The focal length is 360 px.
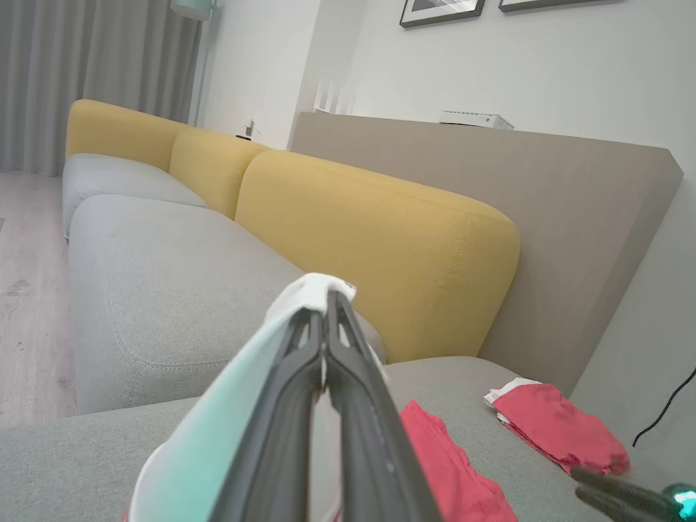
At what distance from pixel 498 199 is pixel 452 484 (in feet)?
2.725

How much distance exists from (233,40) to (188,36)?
2.923 feet

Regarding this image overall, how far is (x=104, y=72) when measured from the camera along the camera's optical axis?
2772 mm

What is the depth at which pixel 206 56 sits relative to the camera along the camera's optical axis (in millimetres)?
2975

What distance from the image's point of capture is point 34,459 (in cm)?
25.5

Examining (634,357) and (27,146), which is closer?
(634,357)

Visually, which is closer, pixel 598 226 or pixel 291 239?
pixel 598 226

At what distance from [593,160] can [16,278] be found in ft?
5.867

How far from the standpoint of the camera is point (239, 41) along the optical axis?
244.8 centimetres

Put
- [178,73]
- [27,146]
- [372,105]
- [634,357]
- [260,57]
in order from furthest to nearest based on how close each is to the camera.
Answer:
1. [178,73]
2. [27,146]
3. [260,57]
4. [372,105]
5. [634,357]

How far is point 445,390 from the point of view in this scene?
1.827ft

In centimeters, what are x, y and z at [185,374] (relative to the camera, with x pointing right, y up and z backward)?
(-23.6, -16.5, -48.9)

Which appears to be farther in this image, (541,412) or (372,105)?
(372,105)

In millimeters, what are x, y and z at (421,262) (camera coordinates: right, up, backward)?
(163, -4, -809)

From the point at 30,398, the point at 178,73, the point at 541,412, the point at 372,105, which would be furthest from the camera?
the point at 178,73

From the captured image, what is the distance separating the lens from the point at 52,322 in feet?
3.211

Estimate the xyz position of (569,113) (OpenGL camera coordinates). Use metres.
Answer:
(0.691, 0.462, -1.154)

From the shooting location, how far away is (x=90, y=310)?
2.023 feet

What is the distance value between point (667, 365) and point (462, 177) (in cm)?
72.9

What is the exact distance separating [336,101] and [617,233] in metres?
1.516

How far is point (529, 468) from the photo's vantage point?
1.384 feet

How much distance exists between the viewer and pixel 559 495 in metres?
0.393

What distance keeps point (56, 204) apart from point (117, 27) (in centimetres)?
167.0
